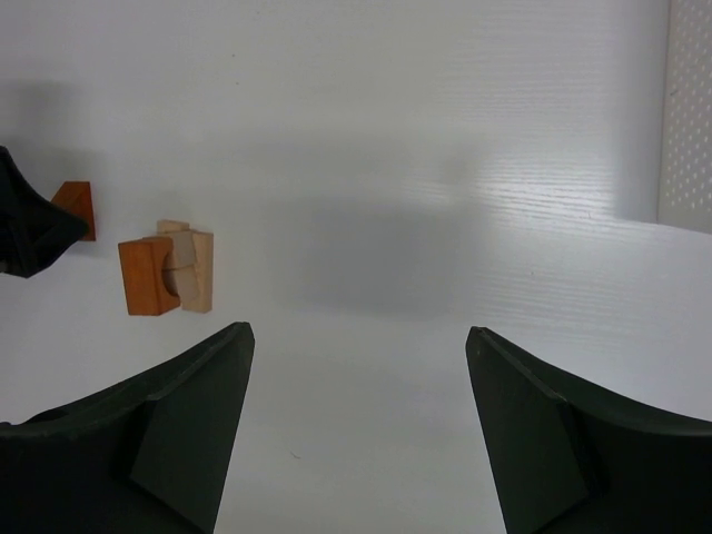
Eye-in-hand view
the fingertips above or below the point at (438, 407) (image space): Above.
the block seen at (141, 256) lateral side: Left.
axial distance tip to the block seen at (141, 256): 6.0 inches.
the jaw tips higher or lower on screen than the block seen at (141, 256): Lower.
